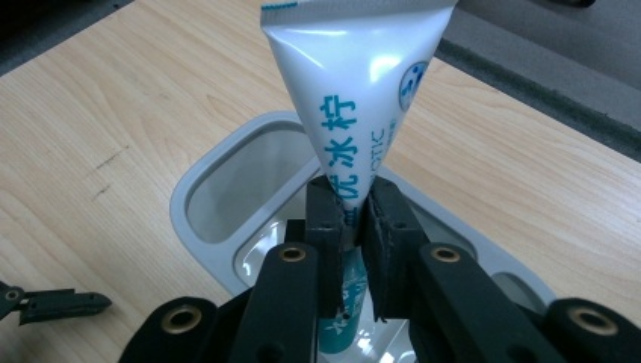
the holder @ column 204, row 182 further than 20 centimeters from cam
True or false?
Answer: false
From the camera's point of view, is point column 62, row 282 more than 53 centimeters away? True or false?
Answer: false
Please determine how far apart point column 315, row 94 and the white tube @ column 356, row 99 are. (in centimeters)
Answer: 0.9 centimeters
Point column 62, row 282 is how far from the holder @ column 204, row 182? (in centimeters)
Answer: 16.0 centimeters
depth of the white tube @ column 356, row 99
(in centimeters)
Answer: 7.0 centimeters
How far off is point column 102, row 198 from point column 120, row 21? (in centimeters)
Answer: 20.6 centimeters
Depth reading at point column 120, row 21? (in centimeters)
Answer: 34.0 centimeters
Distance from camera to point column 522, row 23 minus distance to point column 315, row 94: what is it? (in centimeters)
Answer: 123.1 centimeters
